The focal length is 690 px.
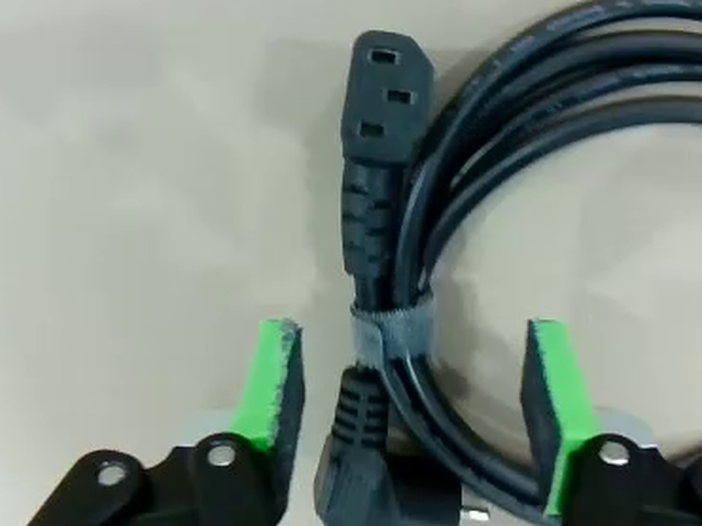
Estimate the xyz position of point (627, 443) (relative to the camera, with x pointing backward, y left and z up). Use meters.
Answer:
(-0.103, -0.045, -0.030)

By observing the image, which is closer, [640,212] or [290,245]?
[640,212]

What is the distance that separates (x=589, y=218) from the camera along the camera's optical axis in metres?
0.159

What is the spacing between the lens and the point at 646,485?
98 millimetres

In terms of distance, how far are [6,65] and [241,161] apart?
0.078m

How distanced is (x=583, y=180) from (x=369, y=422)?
0.262ft

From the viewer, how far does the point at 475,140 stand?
148 millimetres

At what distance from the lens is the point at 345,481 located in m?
0.173

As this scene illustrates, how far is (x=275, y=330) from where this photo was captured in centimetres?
14.0

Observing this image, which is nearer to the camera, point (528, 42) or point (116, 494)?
point (116, 494)

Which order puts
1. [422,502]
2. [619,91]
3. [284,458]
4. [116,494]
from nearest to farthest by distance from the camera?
[116,494] → [284,458] → [619,91] → [422,502]

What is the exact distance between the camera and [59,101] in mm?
175

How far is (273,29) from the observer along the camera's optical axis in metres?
0.157

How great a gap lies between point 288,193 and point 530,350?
0.239 feet

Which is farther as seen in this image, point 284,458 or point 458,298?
point 458,298

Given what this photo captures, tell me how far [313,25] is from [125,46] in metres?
0.051

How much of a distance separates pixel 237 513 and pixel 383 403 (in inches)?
3.20

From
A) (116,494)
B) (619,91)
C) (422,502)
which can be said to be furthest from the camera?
(422,502)

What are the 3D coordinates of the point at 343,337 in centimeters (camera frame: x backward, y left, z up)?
(-18.5, 0.2, -2.0)

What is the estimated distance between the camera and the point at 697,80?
137 mm

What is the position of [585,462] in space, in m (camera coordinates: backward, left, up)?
(-0.100, -0.037, -0.032)

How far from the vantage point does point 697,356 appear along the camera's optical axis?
0.547 feet

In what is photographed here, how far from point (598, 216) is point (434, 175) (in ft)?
0.147
